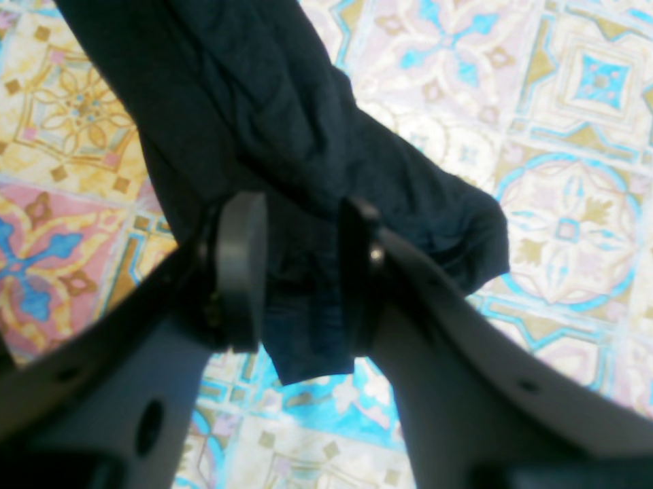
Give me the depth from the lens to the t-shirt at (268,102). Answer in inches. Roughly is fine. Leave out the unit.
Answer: 7
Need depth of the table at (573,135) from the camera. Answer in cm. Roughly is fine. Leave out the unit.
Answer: 22
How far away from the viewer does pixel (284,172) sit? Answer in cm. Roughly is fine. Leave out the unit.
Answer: 17
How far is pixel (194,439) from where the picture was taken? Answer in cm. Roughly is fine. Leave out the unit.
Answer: 18
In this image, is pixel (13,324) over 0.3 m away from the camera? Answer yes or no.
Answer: No
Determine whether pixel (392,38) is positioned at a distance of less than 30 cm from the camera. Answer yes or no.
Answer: Yes
